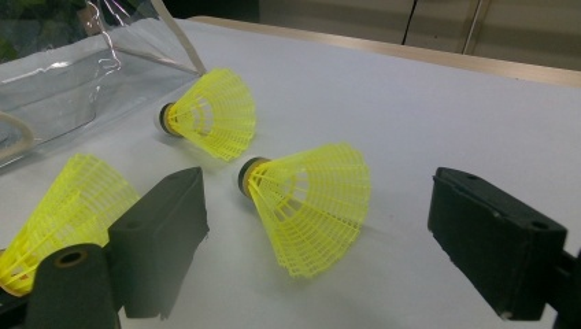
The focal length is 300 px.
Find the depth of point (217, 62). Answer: Around 0.374 m.
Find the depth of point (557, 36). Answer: Around 1.129 m.
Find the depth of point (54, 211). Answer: Around 0.125 m.
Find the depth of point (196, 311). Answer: Around 0.139 m.
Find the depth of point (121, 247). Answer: Around 0.064 m.
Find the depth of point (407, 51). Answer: Around 0.424 m.
